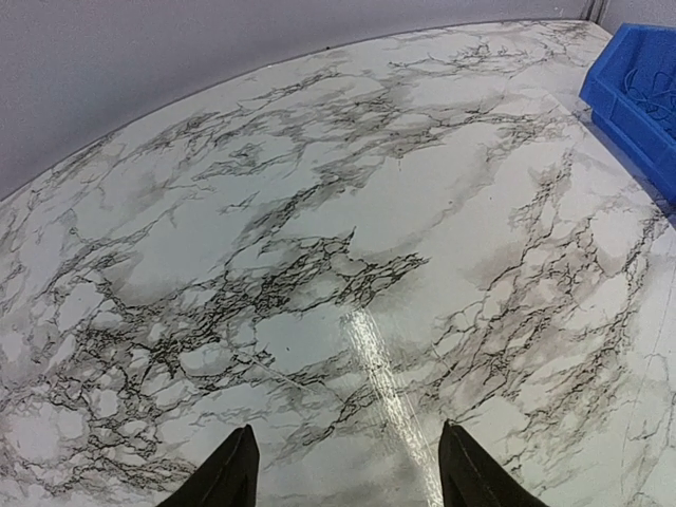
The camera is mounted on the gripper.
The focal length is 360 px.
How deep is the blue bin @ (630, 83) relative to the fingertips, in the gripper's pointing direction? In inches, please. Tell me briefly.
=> 10.2 inches or so.
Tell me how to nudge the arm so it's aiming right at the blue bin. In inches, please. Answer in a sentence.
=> You'd go 12.0 inches right and 5.9 inches up.
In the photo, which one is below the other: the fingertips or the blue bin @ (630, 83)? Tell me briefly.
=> In the photo, the fingertips are below the blue bin @ (630, 83).
